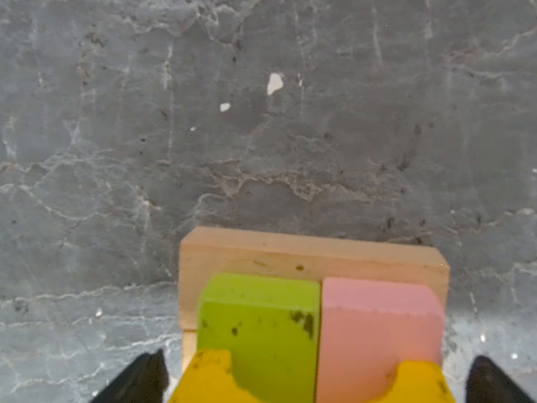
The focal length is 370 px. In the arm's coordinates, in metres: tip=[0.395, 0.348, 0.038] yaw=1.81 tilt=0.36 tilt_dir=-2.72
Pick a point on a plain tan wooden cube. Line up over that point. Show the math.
Plain tan wooden cube: at (215, 250)
Spot straight below the gripper: (312, 371)
Offset right in the image ≈ -0.029 m
Offset up in the image ≈ 0.026 m
Image right, in the arm's axes = (cos(yaw), sin(yaw)) = (cos(1.81), sin(1.81)) = (-0.237, 0.972)
Image up, in the arm's axes = (-sin(yaw), cos(yaw)) = (-0.972, -0.237)
Move = offset right × image right + offset up × image up = -0.029 × (-0.237, 0.972) + 0.026 × (-0.972, -0.237) = (-0.018, -0.034) m
New position = tip + move = (0.395, 0.348) + (-0.018, -0.034) = (0.377, 0.314) m
Distance to move = √((-0.018)² + (-0.034)²) = 0.038 m
Lined up before moving (within 0.02 m)? 0.038 ≥ 0.02, so no
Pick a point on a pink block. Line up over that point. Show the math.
Pink block: at (380, 319)
Spot straight below the gripper: (312, 371)
Offset right in the image ≈ 0.016 m
Offset up in the image ≈ 0.016 m
Image right, in the arm's axes = (cos(yaw), sin(yaw)) = (cos(1.81), sin(1.81)) = (-0.237, 0.972)
Image up, in the arm's axes = (-sin(yaw), cos(yaw)) = (-0.972, -0.237)
Move = offset right × image right + offset up × image up = 0.016 × (-0.237, 0.972) + 0.016 × (-0.972, -0.237) = (-0.019, 0.012) m
New position = tip + move = (0.395, 0.348) + (-0.019, 0.012) = (0.376, 0.360) m
Distance to move = √((-0.019)² + 0.012²) = 0.022 m
Lined up before moving (within 0.02 m)? 0.022 ≥ 0.02, so no
